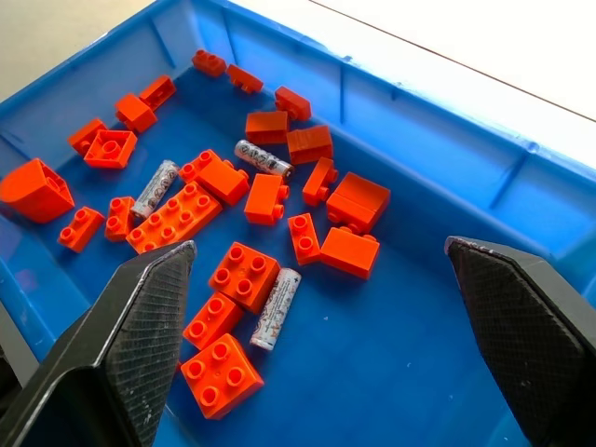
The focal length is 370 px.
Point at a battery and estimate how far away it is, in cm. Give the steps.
Location: (265, 334)
Endpoints: (260, 346), (291, 269)
Size in the image = √((291 − 260)² + (346 − 269)²) = 83 px
True size ≈ 4.5 cm
Distance = focal length × true size ÷ size in the image = 370 × 4.5 ÷ 83 = 20.1 cm
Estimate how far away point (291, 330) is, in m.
0.201
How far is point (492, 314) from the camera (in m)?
0.079
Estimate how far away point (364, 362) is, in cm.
18.7
